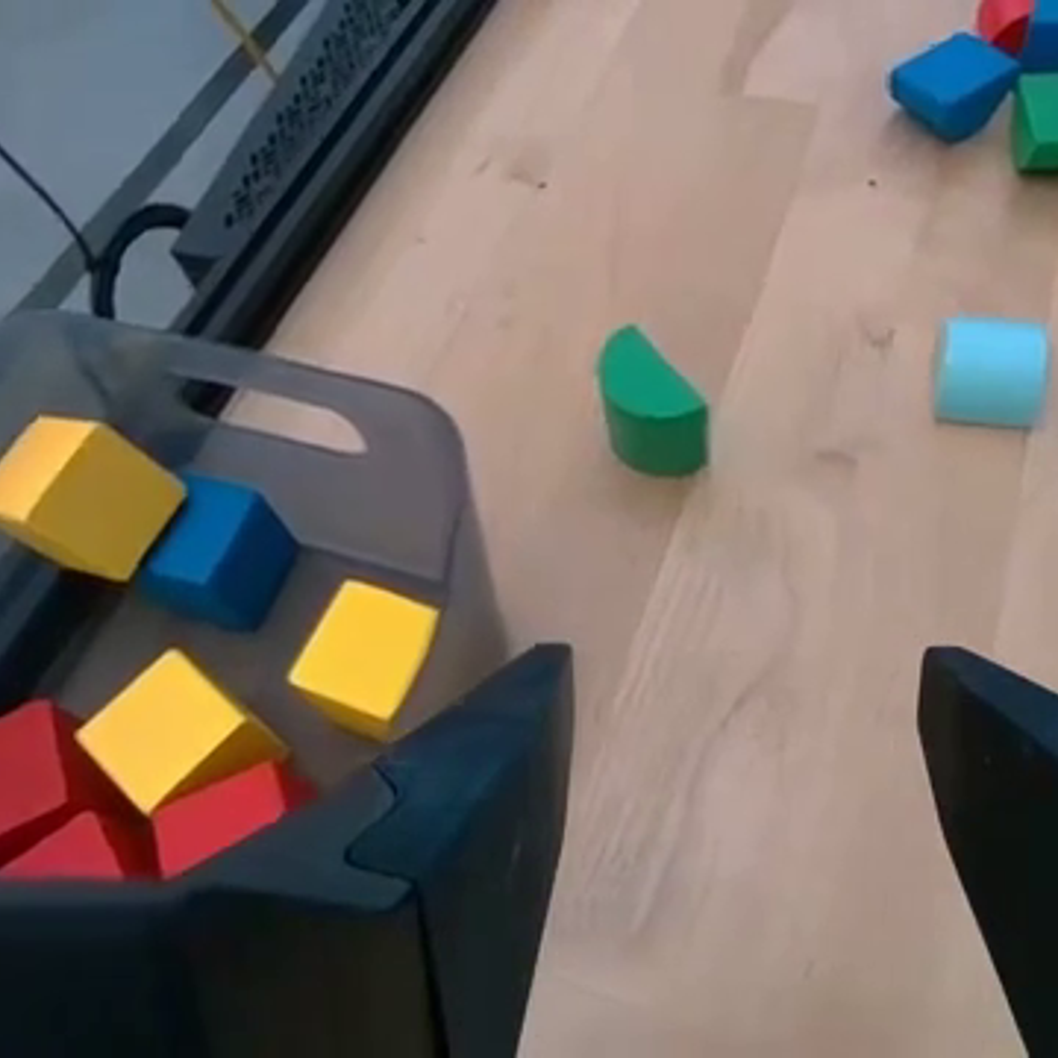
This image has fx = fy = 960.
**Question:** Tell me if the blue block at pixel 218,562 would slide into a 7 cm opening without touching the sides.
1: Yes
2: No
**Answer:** 1

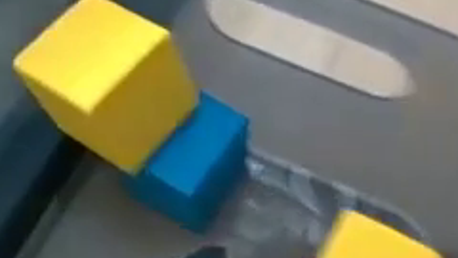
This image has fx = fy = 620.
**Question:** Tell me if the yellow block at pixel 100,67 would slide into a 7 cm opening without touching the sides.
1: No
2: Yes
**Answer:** 2

